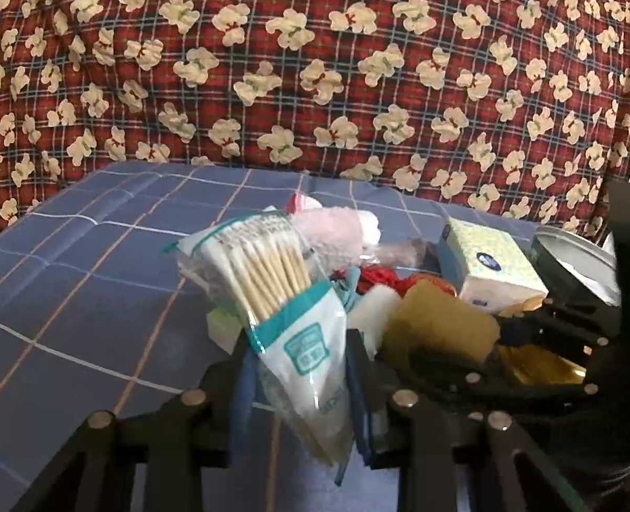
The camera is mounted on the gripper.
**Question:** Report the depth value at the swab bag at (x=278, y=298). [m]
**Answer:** Approx. 0.114 m

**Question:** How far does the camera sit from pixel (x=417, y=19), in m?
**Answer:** Approx. 0.396 m

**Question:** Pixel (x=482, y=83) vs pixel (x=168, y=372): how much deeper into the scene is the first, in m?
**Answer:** Approx. 0.290 m

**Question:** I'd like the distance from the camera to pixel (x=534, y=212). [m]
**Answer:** Approx. 0.612 m

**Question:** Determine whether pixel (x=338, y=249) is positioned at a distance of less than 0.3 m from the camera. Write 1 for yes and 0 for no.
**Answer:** 1

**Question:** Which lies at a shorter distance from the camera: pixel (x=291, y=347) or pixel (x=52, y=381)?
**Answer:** Pixel (x=291, y=347)

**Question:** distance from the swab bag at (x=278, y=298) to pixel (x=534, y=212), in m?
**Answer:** Approx. 0.737 m

